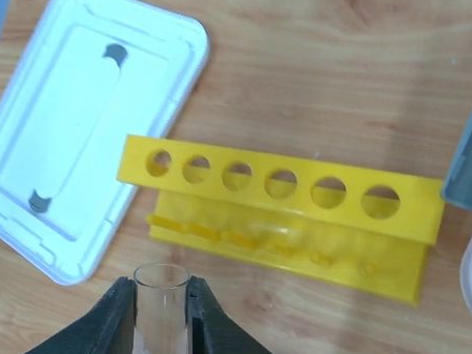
[request] If I push the glossy yellow rack at (331, 222) from its left side, will it move toward the centre or away from the centre of the photo? Format: JSON
[reply] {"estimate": "away from the centre"}
[request] To centre the white lid at (112, 61) by trimming the frame, which side should I trim, right or left? Format: JSON
[reply] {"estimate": "right"}
